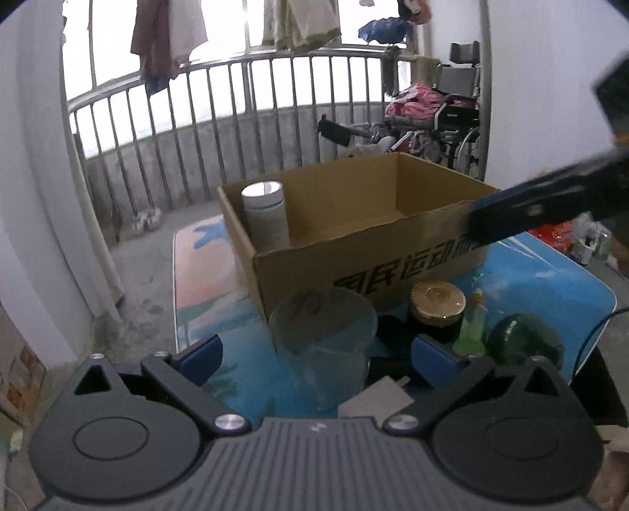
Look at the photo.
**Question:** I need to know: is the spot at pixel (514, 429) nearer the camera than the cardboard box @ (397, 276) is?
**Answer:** yes

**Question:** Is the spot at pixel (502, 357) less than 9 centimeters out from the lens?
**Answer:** no

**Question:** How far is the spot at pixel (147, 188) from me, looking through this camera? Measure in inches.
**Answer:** 75.2 inches

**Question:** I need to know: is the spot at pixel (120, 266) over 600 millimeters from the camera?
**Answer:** yes

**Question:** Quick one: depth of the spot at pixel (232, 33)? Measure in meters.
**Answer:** 1.516 meters

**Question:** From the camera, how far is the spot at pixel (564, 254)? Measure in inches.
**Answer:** 42.3 inches

